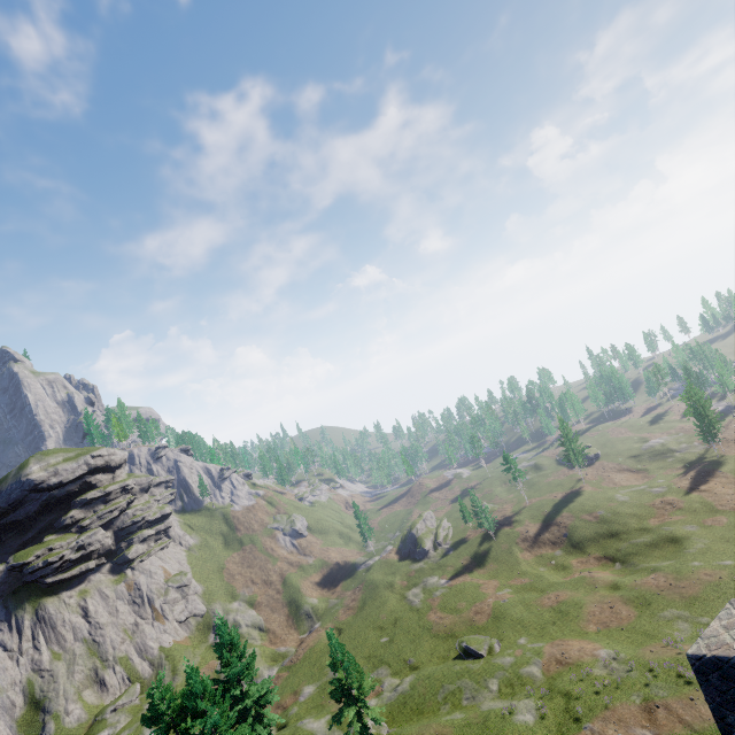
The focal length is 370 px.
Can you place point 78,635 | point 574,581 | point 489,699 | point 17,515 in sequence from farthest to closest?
point 17,515
point 78,635
point 574,581
point 489,699

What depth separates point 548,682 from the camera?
34.2 metres

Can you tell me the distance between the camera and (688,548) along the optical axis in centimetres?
4844

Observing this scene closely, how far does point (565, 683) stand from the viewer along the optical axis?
3269 centimetres

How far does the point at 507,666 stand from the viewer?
125ft

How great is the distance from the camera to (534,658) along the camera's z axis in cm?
3791

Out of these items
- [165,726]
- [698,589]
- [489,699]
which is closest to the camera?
[165,726]

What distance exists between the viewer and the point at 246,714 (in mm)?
31344

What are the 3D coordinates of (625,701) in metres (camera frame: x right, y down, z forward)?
(20.12, 26.03, 28.67)

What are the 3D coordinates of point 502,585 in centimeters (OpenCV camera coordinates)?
(2146, 3461, 5844)

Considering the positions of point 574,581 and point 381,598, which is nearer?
point 574,581

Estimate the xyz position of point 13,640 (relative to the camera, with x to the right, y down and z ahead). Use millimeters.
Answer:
(-52662, 40542, 54625)

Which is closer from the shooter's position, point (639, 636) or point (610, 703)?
point (610, 703)

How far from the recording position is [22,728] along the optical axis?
160 ft

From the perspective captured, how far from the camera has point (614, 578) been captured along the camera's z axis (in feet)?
164

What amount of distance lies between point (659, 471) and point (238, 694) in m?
83.3

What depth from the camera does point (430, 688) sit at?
39656 millimetres

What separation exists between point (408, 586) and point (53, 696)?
5444 cm

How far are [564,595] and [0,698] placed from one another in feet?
254

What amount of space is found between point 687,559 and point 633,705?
26875 mm

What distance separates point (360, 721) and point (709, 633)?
126 feet

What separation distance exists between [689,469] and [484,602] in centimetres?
4921

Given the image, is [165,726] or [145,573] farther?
[145,573]
